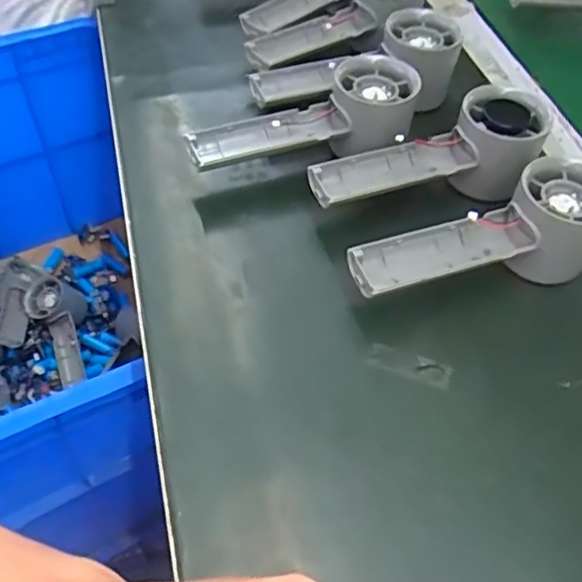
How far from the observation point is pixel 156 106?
0.478m

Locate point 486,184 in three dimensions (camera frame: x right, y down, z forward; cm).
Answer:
(12.9, -7.0, 41.2)

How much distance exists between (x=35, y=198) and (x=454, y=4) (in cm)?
57.6

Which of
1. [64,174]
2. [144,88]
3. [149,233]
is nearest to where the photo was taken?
[149,233]

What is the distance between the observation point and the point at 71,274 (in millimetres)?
841

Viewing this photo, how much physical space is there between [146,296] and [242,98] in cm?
20.0

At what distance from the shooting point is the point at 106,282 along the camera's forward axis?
2.781 ft

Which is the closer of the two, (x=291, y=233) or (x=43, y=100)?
(x=291, y=233)

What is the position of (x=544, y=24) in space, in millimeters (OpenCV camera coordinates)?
(244, -256, 601)

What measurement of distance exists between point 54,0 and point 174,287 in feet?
2.241

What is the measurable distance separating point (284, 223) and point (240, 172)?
0.162ft

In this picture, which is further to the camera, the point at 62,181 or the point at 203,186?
the point at 62,181

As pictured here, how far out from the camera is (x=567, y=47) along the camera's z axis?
1.974ft

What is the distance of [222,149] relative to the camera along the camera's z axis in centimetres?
41.8

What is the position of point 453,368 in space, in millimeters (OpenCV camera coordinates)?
(90, 43, 346)

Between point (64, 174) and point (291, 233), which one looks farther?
point (64, 174)

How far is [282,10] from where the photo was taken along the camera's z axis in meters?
0.515

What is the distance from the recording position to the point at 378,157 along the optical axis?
1.345 ft

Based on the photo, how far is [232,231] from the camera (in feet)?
1.339

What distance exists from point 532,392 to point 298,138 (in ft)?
0.725

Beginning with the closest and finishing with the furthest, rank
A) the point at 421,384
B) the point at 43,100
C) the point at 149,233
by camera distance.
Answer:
the point at 421,384, the point at 149,233, the point at 43,100

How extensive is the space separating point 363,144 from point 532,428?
0.213m

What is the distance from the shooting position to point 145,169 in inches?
17.11
